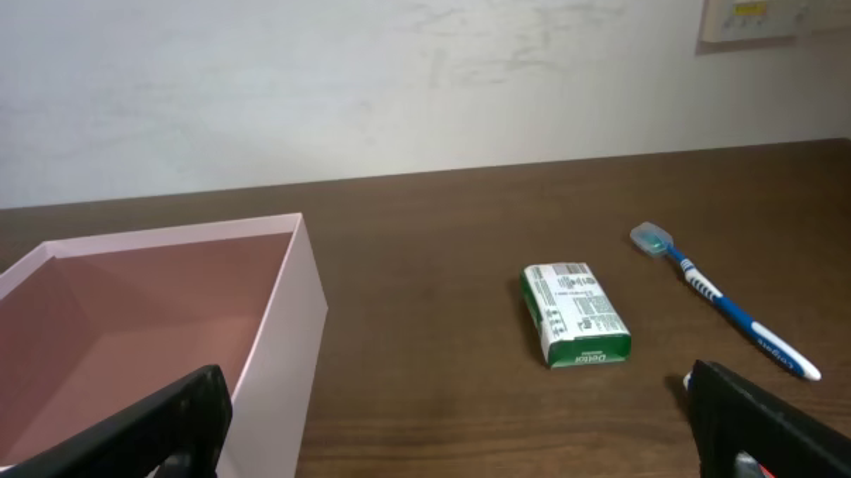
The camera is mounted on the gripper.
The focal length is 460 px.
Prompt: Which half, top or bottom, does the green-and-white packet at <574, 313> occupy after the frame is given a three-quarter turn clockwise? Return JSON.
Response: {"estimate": "top"}

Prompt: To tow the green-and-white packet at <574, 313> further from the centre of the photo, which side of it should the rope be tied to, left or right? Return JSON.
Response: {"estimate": "right"}

